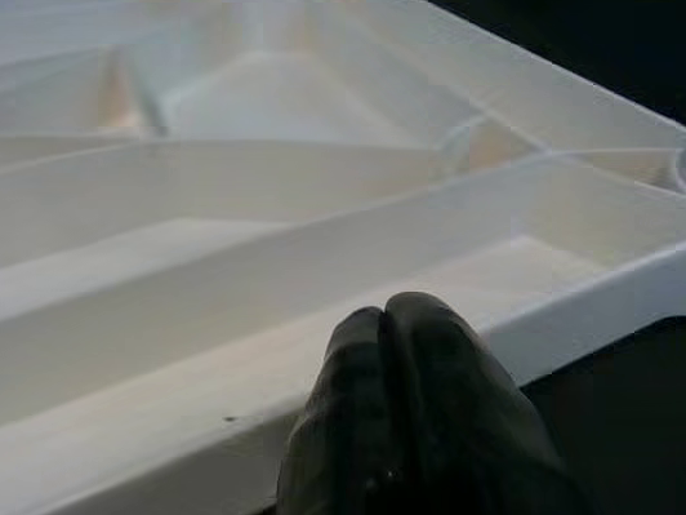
(1) Could you estimate how far the point at <405, 303> is from the camera?
Solution: approximately 3.4 inches
(2) What distance separates the point at <370, 373> from the point at <431, 377>?
Solution: approximately 0.3 inches
(3) Which one is less deep in the scene, the point at <508, 247> or the point at <431, 377>?
Solution: the point at <431, 377>
(4) What's the camera's distance to the point at <397, 422>?
Solution: approximately 2.5 inches
(5) Estimate the camera's range to the point at <519, 418>.
Solution: approximately 2.4 inches
